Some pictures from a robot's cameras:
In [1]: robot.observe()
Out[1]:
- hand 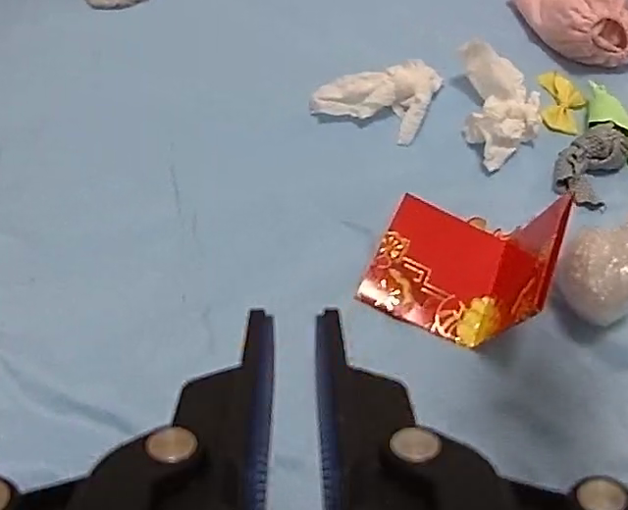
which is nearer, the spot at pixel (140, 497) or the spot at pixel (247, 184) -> spot at pixel (140, 497)
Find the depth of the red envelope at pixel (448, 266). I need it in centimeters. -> 40.4
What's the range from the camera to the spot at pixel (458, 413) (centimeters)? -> 35.3
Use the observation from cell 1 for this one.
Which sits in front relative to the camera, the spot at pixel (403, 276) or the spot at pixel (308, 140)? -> spot at pixel (403, 276)
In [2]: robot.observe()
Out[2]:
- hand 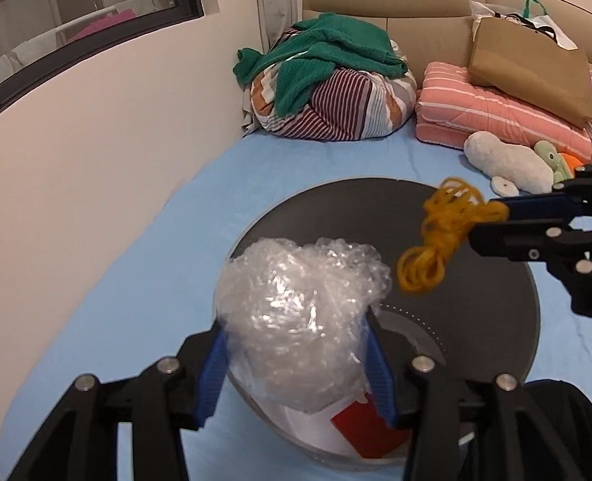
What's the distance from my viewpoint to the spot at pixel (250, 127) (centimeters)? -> 104.0
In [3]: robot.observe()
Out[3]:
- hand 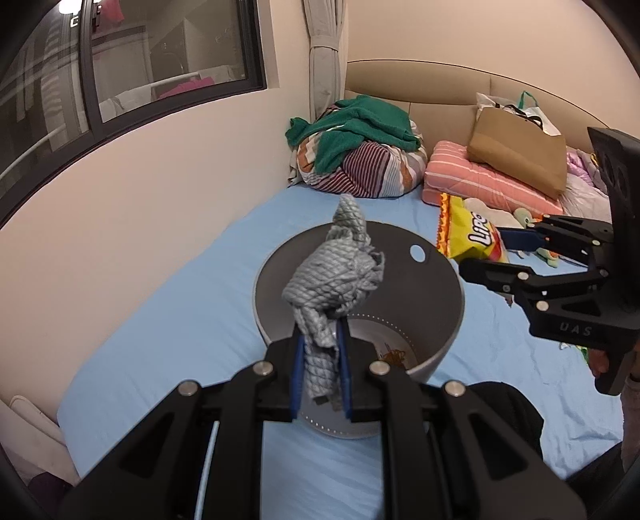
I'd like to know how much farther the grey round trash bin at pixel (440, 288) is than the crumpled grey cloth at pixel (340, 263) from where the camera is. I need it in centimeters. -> 16.6
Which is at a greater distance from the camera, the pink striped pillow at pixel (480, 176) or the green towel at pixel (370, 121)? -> green towel
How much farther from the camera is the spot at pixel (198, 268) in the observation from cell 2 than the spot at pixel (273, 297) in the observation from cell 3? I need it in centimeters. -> 32.0
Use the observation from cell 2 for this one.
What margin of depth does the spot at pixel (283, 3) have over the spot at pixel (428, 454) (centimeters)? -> 82.4
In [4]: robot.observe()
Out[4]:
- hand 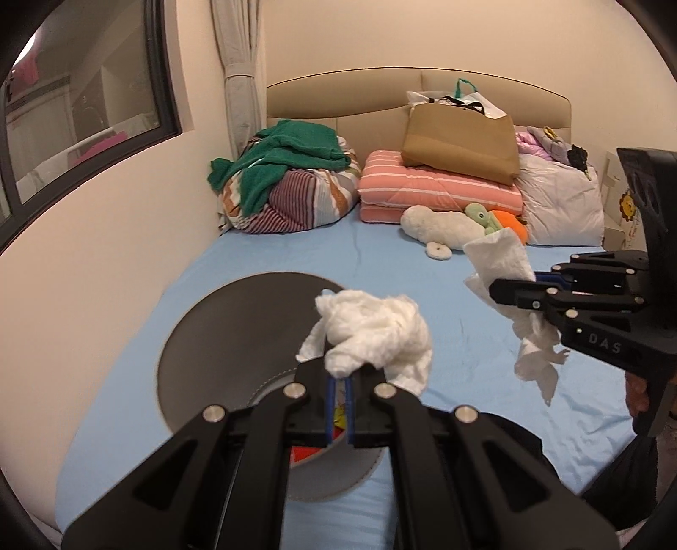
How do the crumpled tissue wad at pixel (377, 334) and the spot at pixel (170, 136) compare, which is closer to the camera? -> crumpled tissue wad at pixel (377, 334)
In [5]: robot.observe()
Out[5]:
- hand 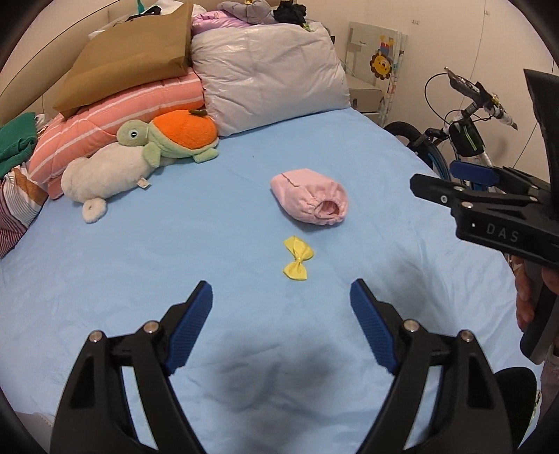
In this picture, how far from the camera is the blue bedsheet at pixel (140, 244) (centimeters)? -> 32.1
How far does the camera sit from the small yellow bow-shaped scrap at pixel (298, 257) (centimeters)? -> 31.8
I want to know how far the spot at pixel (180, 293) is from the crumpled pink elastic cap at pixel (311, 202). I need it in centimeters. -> 23.6
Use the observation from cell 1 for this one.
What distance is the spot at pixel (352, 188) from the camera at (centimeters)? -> 44.3
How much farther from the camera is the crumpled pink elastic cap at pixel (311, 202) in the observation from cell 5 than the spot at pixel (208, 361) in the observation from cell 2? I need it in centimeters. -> 23.1
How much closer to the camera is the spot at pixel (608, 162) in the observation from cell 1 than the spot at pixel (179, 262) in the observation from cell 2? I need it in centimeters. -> 19.1
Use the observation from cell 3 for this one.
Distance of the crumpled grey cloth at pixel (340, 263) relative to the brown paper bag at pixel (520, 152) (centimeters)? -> 97.1
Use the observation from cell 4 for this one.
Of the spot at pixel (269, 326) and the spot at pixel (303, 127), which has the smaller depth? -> spot at pixel (269, 326)
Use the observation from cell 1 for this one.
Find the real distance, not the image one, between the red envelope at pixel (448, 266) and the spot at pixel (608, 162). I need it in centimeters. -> 16.5
